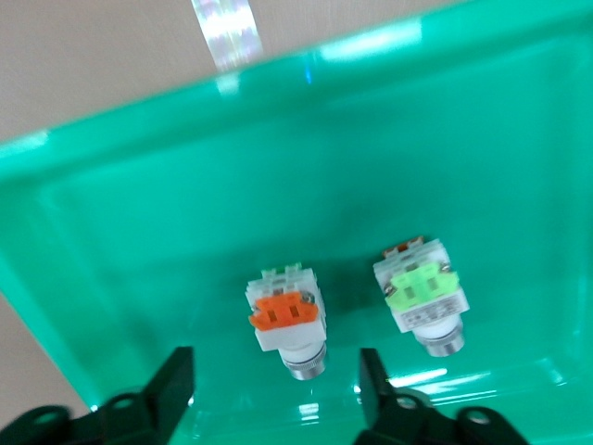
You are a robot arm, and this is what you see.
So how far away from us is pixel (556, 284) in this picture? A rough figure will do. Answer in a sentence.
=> The distance between the lens and pixel (556, 284) is 20 cm.
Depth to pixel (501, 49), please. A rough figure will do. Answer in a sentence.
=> The depth at pixel (501, 49) is 15 cm.
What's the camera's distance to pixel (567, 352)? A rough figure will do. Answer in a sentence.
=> The camera is separated from pixel (567, 352) by 22 cm.
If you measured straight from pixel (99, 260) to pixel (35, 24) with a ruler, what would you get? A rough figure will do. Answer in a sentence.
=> Pixel (99, 260) and pixel (35, 24) are 12 cm apart.
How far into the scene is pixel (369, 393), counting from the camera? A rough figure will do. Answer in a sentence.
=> Seen from the camera, pixel (369, 393) lies at a depth of 13 cm.
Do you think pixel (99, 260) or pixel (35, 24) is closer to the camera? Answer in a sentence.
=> The nearer to the camera, of pixel (99, 260) and pixel (35, 24), is pixel (35, 24).
